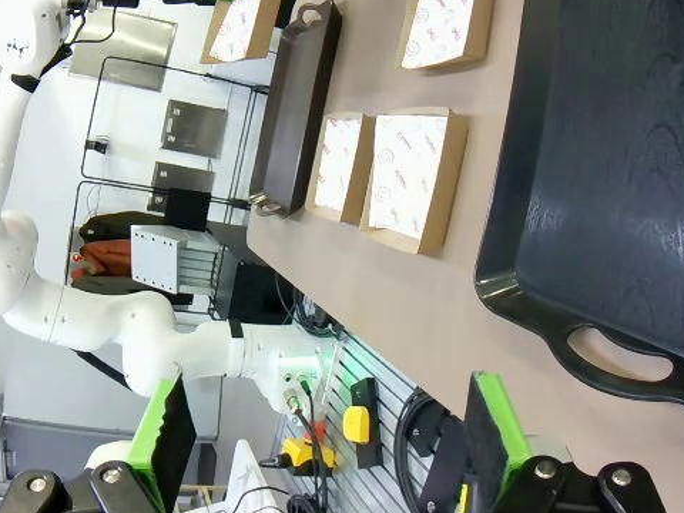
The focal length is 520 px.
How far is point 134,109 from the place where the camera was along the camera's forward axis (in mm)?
3934

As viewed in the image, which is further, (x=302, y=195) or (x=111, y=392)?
(x=111, y=392)

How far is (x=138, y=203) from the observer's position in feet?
13.567

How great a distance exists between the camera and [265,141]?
3.516 feet

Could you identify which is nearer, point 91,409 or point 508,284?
point 508,284

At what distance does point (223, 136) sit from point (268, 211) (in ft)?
11.798

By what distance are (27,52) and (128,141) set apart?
3.772 metres

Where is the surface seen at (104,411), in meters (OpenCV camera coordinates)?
(-2.118, 1.406, 4.181)

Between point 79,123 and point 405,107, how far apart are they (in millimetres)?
3931

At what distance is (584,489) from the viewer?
0.098 m

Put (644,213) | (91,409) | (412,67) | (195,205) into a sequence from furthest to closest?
(91,409) > (195,205) > (412,67) > (644,213)

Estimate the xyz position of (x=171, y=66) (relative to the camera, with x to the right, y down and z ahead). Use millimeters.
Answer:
(-1410, -1588, 3957)

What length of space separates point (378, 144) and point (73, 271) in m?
4.124

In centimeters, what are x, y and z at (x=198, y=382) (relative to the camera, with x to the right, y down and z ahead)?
(-124.9, 111.4, 434.1)

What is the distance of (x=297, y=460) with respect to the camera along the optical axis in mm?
913

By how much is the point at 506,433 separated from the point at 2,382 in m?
4.823

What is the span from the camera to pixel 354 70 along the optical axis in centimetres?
74.7

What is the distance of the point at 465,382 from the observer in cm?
44.2

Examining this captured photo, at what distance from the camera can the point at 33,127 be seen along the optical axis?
3.564 m

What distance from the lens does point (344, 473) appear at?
88.6 centimetres

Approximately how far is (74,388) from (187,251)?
2929mm

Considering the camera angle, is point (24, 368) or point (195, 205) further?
point (24, 368)

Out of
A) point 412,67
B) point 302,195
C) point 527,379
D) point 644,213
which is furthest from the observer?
point 302,195
